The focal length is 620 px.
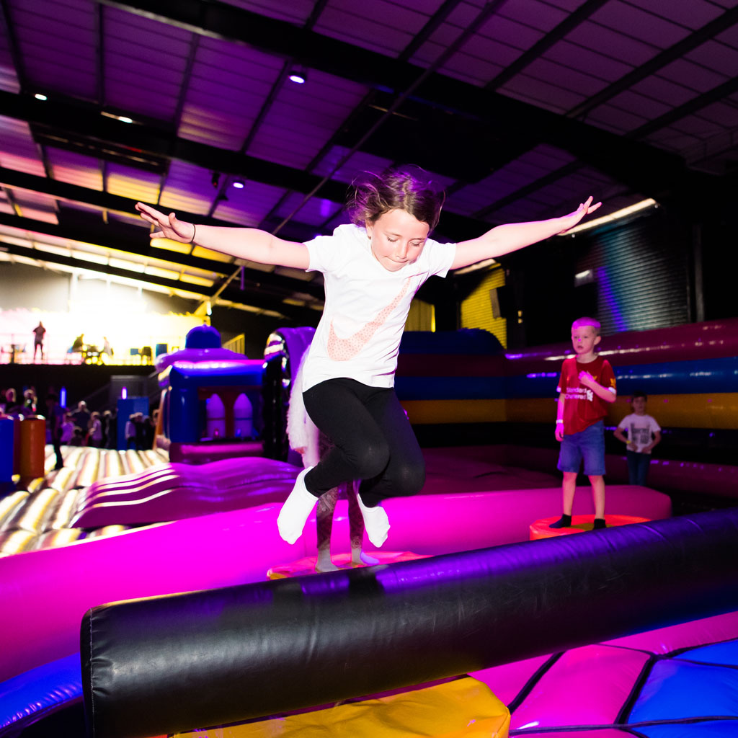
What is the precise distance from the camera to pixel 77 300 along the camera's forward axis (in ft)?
62.3

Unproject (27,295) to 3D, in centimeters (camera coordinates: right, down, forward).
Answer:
(-1028, -223, 1864)

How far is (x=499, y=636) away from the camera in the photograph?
1.40m

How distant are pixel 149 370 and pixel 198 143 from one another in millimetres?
8772

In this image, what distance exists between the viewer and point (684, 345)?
3643mm

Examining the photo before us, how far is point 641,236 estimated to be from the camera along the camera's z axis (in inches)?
304

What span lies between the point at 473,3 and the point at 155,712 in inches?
202

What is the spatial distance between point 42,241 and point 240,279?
6.19 metres

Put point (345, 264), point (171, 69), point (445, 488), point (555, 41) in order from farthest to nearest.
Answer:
point (171, 69) > point (555, 41) > point (445, 488) > point (345, 264)

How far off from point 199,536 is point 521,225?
152 centimetres

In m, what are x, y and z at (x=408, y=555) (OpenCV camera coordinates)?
(0.13, 0.63, 2.11)

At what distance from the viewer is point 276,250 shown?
4.76ft

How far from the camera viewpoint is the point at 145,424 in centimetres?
1077

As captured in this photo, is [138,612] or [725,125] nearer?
[138,612]

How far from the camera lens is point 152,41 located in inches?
244

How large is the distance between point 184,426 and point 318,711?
531 cm

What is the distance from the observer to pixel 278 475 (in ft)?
11.5

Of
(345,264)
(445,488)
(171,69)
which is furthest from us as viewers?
(171,69)

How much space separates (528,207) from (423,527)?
21.8 feet

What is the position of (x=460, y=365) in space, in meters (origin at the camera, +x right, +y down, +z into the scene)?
(0.75, -0.03, 5.09)

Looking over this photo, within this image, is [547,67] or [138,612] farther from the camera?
[547,67]

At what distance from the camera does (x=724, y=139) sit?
5.94m
